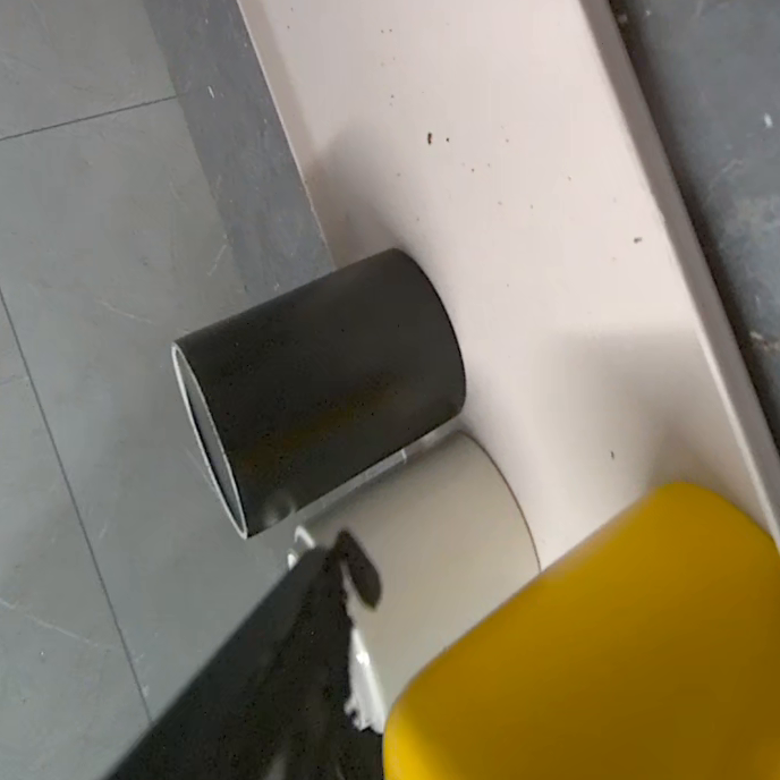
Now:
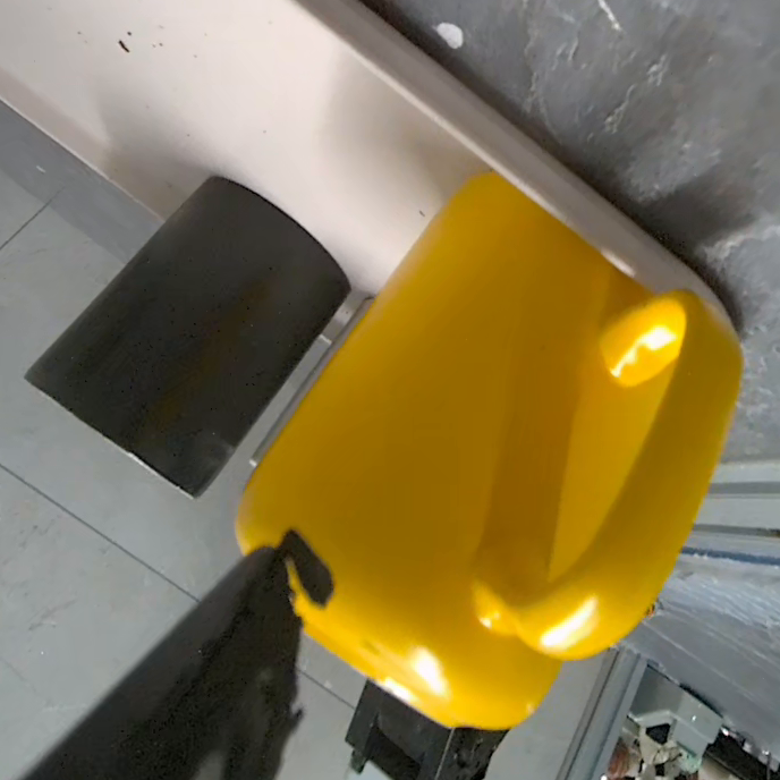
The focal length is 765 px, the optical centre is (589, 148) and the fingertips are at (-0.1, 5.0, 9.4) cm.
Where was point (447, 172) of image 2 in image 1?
[675, 465]
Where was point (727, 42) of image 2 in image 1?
out of view
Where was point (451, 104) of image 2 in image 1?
[764, 455]
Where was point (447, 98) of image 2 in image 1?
[764, 447]
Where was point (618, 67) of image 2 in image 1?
out of view
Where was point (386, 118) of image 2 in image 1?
[662, 390]
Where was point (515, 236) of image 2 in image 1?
[740, 596]
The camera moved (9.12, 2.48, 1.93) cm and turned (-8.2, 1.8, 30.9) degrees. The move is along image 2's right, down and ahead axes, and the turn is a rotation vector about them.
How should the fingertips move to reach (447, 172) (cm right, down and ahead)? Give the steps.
Match in image 1: (675, 465)
Lens distortion: small
Without the rotation = (675, 465) rotated by (8.2, -1.8, -30.9) degrees = (764, 269)
Disparity in x = 764 - 447 = 317 px
Pixels from centre = 764 - 589 = 175 px
Depth = (focal length × move right - pixels from centre × move ahead) / disparity = (765 × 9.12 - 175 × 1.93) / 317 = (6976.8 - 337.75) / 317 = 6639.05 / 317 = 20.9 cm
Right of the camera = (x - centre x) × depth / focal length = (447 - 589) × 20.9 / 765 = -3.9 cm
Down from the camera = (y - centre y) × depth / focal length = (172 - 148) × 20.9 / 765 = 0.7 cm
Offset = (right, down, depth) - fingertips = (-3.9, 0.7, 20.9) - (-0.1, 5.0, 9.4) = (-3.8, -4.3, 11.5) cm
If I closed now, would that point be between the fingertips? no
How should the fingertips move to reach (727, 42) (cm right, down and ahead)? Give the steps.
Match in image 1: out of view, so can't triangulate
Depth by eye ≈ 13.0 cm
Right of the camera = (x - centre x) × depth / focal length = (727 - 589) × 13.0 / 765 = 2.3 cm
Down from the camera = (y - centre y) × depth / focal length = (42 - 148) × 13.0 / 765 = -1.8 cm
Offset = (right, down, depth) - fingertips = (2.3, -1.8, 13.0) - (-0.1, 5.0, 9.4) = (2.4, -6.8, 3.6) cm
If I closed now, would that point be between the fingertips? no
